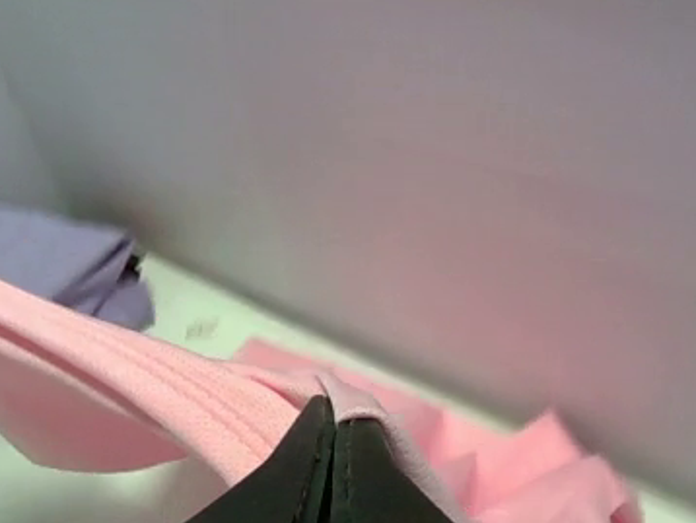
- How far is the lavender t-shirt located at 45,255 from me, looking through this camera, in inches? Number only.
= 29.3
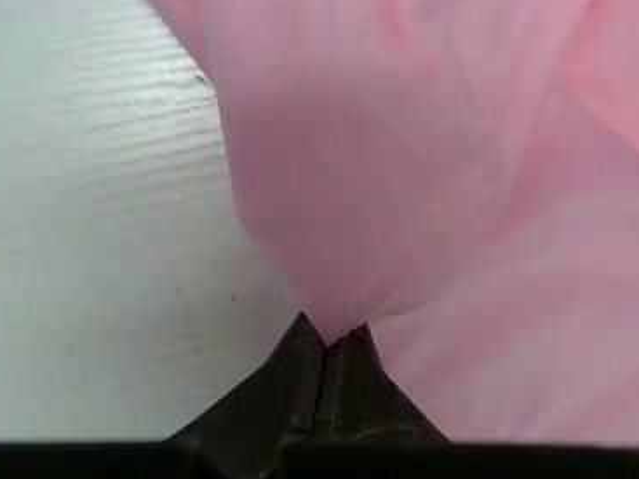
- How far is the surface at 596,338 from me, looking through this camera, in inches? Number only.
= 7.7
